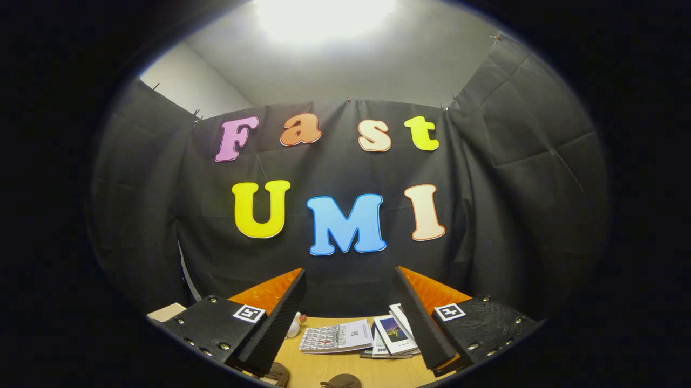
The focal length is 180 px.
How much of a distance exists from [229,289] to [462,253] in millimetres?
1249

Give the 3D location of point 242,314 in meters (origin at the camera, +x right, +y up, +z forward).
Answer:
(-0.060, -0.072, 0.064)

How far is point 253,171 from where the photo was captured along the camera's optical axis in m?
0.841

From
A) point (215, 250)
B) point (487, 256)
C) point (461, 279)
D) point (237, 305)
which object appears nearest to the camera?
point (237, 305)

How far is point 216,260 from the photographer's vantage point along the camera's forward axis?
729 millimetres

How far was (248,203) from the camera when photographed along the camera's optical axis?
2.628 feet

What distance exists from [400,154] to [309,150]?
46.9 cm

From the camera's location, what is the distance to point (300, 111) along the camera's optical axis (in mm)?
933

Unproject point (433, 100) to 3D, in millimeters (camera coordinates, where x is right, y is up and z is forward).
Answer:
(1182, 1650, 1936)

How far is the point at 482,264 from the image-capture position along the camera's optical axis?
565 mm

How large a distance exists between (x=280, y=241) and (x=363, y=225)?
0.396 m

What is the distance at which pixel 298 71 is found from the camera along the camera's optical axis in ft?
5.642

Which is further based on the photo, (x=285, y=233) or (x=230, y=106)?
(x=230, y=106)

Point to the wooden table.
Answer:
(324, 366)

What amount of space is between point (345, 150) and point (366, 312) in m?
0.928

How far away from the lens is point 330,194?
812 mm

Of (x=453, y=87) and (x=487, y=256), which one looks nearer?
(x=487, y=256)

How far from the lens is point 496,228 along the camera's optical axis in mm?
542
